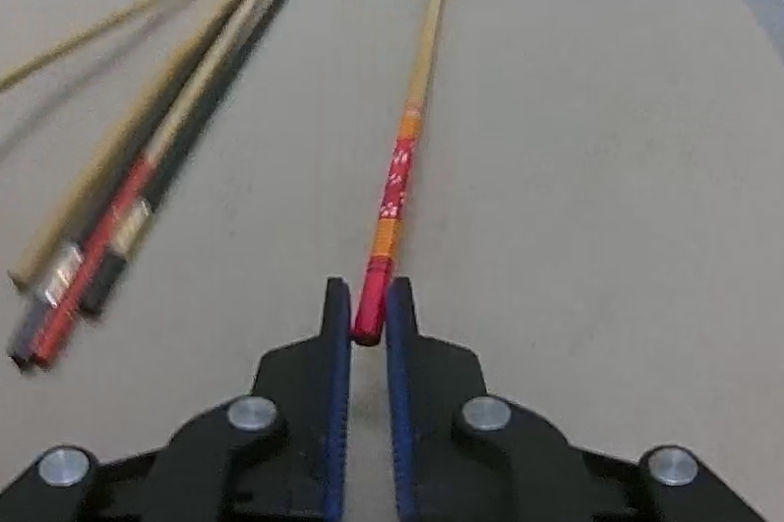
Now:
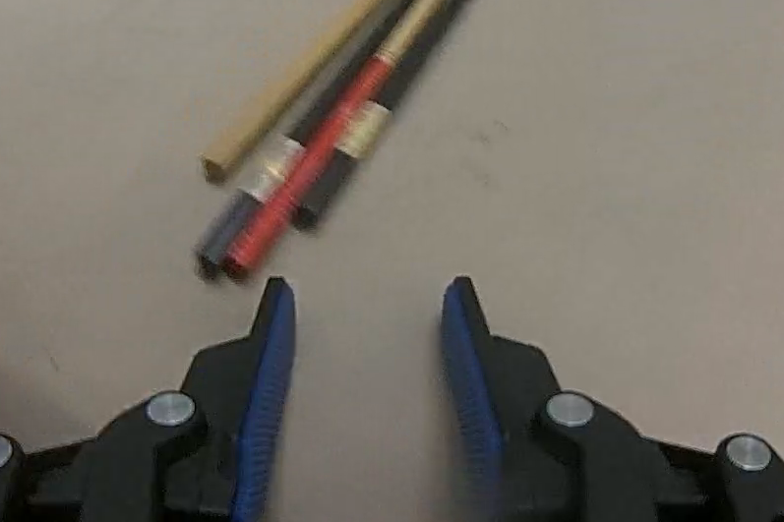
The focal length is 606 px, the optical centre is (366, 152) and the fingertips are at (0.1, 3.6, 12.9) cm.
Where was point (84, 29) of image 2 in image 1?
out of view
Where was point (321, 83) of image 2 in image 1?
[96, 191]
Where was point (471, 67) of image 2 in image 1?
[227, 147]
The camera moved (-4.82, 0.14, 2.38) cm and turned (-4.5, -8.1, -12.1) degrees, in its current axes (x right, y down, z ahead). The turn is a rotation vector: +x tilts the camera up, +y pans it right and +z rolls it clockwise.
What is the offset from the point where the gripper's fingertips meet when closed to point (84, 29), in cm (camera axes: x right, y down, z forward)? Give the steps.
Same point in image 1: out of view, so can't triangulate
Depth: about 19.9 cm
Right of the camera: about -10.2 cm
Down from the camera: about -4.5 cm
Offset = (right, down, depth) - fingertips = (-10.2, -4.5, 19.9) - (0.1, 3.6, 12.9) = (-10.3, -8.1, 7.0) cm
Would the fingertips close on that exact spot? no
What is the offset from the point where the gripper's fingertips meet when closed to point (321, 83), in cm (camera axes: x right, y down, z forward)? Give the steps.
Same point in image 1: (96, 191)
Lens distortion: too large to triangulate
Depth: about 18.2 cm
Right of the camera = (x - centre x) * depth / focal length = (321 - 366) * 18.2 / 606 = -1.4 cm
Down from the camera = (y - centre y) * depth / focal length = (83 - 152) * 18.2 / 606 = -2.1 cm
Offset = (right, down, depth) - fingertips = (-1.4, -2.1, 18.2) - (0.1, 3.6, 12.9) = (-1.5, -5.7, 5.3) cm
Would the fingertips close on that exact spot? no
